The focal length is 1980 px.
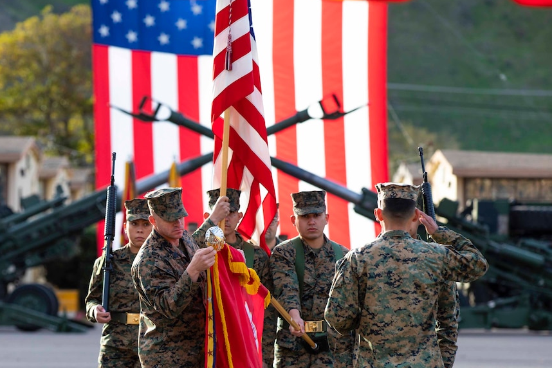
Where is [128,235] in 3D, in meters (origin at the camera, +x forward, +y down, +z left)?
(13.35, 0.35, 1.00)

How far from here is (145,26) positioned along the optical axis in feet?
92.1

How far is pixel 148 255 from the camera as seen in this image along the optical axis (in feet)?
35.0

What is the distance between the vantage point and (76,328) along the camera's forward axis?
35562mm

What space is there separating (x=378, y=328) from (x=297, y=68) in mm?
17195

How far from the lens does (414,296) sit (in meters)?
9.71

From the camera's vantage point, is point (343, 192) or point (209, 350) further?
point (343, 192)

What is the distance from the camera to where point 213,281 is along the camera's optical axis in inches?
419

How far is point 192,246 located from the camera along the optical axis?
1123cm

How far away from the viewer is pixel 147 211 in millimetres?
13221

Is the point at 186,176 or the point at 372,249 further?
the point at 186,176

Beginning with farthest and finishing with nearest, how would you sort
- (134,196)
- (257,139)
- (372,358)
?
(134,196) → (257,139) → (372,358)

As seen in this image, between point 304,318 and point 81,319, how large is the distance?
31.1m

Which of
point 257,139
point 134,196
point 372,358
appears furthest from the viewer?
point 134,196

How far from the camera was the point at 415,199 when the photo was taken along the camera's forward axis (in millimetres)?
9988

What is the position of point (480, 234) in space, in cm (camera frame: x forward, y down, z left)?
(3611, 92, -374)

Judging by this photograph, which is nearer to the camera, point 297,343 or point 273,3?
point 297,343

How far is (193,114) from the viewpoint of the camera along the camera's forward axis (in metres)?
29.8

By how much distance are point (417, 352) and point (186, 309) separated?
1.66 meters

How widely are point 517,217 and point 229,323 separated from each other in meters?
30.2

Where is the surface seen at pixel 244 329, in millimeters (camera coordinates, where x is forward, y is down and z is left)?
(10730, 792, 170)

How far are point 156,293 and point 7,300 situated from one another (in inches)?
1050

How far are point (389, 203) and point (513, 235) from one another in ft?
102
